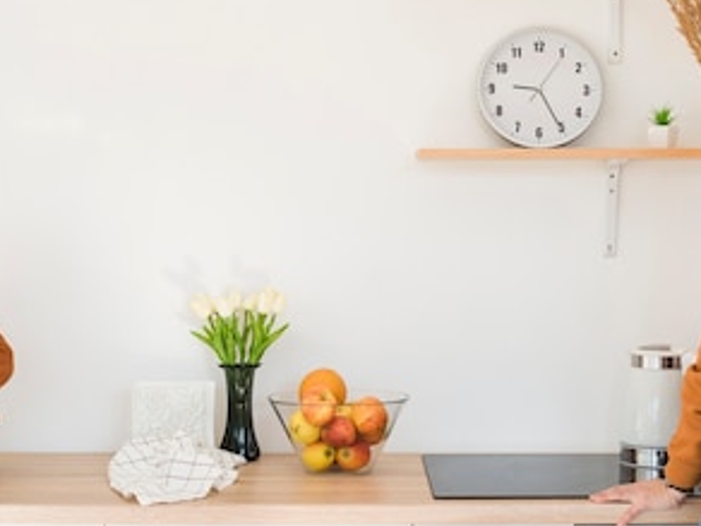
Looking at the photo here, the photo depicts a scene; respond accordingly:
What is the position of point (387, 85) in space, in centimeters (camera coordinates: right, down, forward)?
(8, -37, 350)

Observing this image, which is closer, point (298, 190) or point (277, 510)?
point (277, 510)

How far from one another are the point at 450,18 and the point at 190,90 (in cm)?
56

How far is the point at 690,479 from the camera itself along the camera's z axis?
2.88m

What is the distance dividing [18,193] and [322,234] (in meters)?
0.63

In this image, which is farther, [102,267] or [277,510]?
[102,267]

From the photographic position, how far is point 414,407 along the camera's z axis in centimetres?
351

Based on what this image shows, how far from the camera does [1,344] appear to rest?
3284 mm

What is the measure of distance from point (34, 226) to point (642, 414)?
1292 mm

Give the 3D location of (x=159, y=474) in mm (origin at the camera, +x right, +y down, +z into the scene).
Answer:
(-337, 374, 3007)

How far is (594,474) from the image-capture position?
3.22 metres

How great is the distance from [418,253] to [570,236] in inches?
12.5

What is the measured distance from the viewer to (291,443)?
3.36 meters

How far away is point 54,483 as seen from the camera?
123 inches

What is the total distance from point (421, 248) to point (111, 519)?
934 mm

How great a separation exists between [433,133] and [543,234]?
311 mm

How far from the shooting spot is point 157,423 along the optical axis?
3.35 m

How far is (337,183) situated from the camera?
3506mm

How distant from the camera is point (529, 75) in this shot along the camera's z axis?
3.47 m

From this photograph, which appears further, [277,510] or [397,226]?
[397,226]

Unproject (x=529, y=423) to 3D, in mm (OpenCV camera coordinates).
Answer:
(372, 335, 3513)
